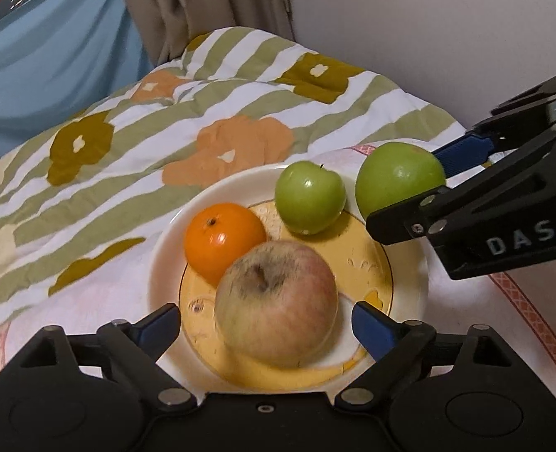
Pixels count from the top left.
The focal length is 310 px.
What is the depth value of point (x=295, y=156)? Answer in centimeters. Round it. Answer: I'd estimate 60 cm.
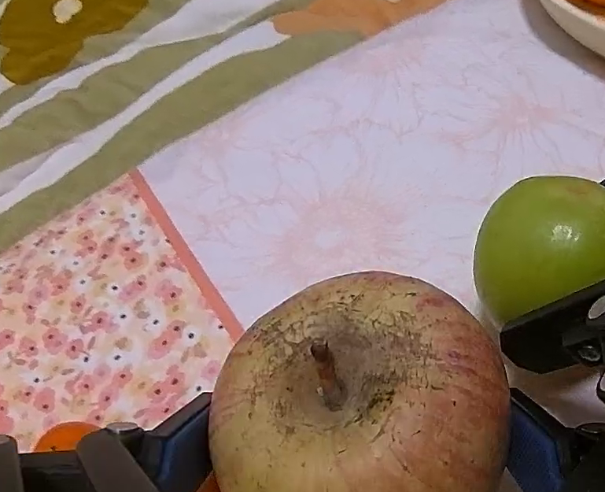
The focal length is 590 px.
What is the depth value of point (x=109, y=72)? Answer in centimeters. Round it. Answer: I'd estimate 69 cm.
